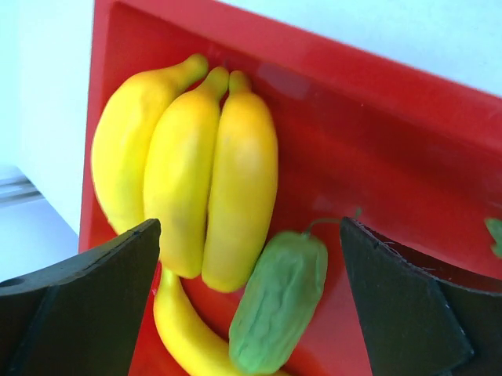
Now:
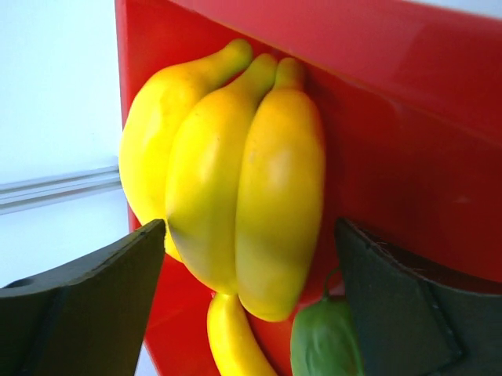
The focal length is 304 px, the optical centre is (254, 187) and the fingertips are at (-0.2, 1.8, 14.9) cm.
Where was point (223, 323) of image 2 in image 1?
[171, 308]
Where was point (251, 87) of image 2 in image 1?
[214, 90]
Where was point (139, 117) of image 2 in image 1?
[117, 113]
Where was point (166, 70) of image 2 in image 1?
[140, 74]
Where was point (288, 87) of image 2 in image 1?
[243, 91]
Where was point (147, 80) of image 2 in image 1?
[122, 82]
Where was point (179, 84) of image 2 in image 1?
[156, 86]
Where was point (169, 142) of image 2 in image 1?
[146, 135]
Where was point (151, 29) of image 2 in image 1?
[128, 38]
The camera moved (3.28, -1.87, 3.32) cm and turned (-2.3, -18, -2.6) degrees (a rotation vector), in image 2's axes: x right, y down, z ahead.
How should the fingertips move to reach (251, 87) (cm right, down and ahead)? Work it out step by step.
Match in image 1: (214, 90)
Lens distortion: small
Without the rotation = (214, 90) rotated by (2.3, 18, 2.6) degrees = (315, 76)
Parallax in x = 315 − 251 = 64 px
Pixels from centre = 315 − 254 = 61 px
Depth = (focal length × move right − pixels from centre × move ahead) ÷ parallax = (304 × 3.28 − 61 × 3.32) ÷ 64 = (997.12 − 202.52) ÷ 64 = 794.6 ÷ 64 = 12.4 cm
Right of the camera = (x − centre x) × depth ÷ focal length = (251 − 254) × 12.4 ÷ 304 = -0.1 cm
Down from the camera = (y − centre y) × depth ÷ focal length = (87 − 187) × 12.4 ÷ 304 = -4.1 cm
From the fingertips = (right, down, depth) − fingertips = (-0.1, -4.1, 12.4) − (-0.2, 1.8, 14.9) = (0.1, -5.9, -2.5) cm
Between the fingers? no
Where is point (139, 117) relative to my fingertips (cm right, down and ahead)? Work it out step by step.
Match in image 1: (117, 113)
Lens distortion: small
Without the rotation = (117, 113) rotated by (2.3, 18, 2.6) degrees = (223, 103)
Parallax in x = 223 − 139 = 84 px
Pixels from centre = 223 − 254 = -31 px
Depth = (focal length × move right − pixels from centre × move ahead) ÷ parallax = (304 × 3.28 − (-31) × 3.32) ÷ 84 = (997.12 − (-102.92)) ÷ 84 = 1100.04 ÷ 84 = 13.1 cm
Right of the camera = (x − centre x) × depth ÷ focal length = (139 − 254) × 13.1 ÷ 304 = -5.0 cm
Down from the camera = (y − centre y) × depth ÷ focal length = (117 − 187) × 13.1 ÷ 304 = -3.0 cm
From the fingertips = (right, down, depth) − fingertips = (-5.0, -3.0, 13.1) − (-0.2, 1.8, 14.9) = (-4.8, -4.8, -1.8) cm
Between the fingers? no
